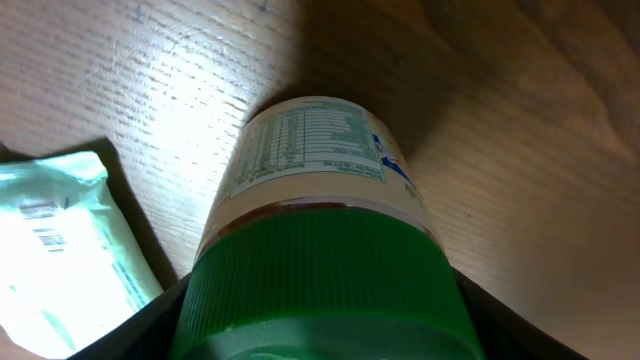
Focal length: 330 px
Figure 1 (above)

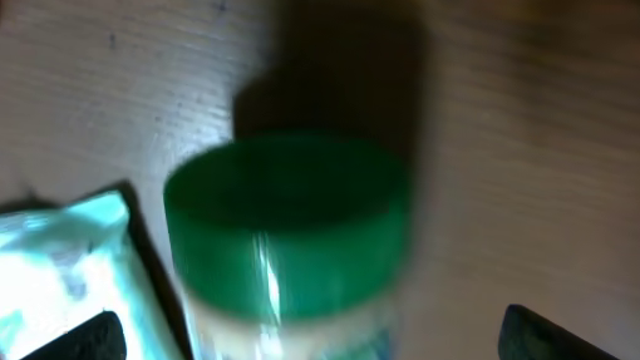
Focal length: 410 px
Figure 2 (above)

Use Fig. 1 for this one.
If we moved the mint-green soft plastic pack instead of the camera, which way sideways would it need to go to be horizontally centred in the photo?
Right.
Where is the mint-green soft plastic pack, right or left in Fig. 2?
Left.
